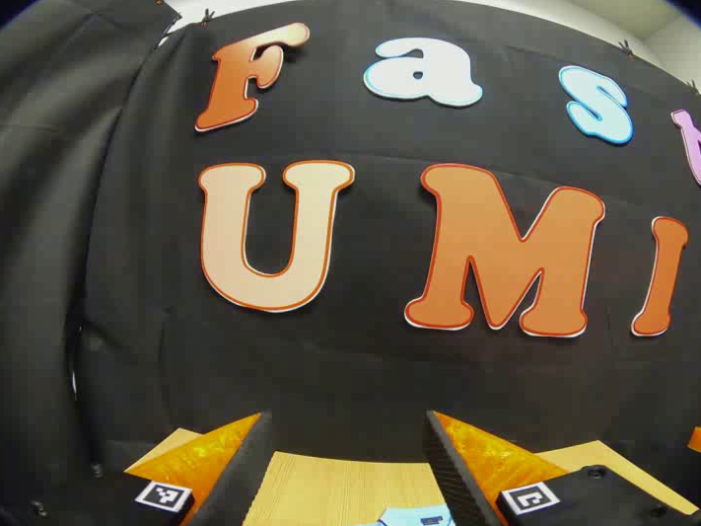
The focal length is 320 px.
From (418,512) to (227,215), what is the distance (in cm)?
73.4

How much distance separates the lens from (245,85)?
0.61 metres

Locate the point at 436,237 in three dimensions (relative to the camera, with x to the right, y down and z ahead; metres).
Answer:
(0.136, -0.047, 0.486)

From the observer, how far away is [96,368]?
49.9 centimetres

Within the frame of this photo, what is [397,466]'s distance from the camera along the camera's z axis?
0.53 metres

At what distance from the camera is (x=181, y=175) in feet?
2.10

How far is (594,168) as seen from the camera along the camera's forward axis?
1.378 ft

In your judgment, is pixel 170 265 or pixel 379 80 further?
pixel 170 265

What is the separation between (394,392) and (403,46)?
0.80m

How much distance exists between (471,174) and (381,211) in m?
0.17

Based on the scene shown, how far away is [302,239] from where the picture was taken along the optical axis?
55.3 cm

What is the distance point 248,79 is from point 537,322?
844mm

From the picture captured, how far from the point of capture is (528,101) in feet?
1.49

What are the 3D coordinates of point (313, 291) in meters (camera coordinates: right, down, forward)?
(-0.066, 0.057, 0.548)

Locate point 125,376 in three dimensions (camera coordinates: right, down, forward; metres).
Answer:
(-0.520, 0.287, 0.545)

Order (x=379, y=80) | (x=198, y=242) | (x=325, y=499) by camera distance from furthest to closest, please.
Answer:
(x=198, y=242) > (x=379, y=80) > (x=325, y=499)

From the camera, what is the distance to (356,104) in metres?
0.54

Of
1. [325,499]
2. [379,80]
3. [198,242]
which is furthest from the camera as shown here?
[198,242]

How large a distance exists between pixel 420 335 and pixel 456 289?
0.10m

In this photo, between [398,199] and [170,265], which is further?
[170,265]

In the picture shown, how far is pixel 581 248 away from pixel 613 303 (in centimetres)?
15.6

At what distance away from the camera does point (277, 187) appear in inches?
22.54

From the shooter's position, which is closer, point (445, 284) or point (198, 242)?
point (445, 284)
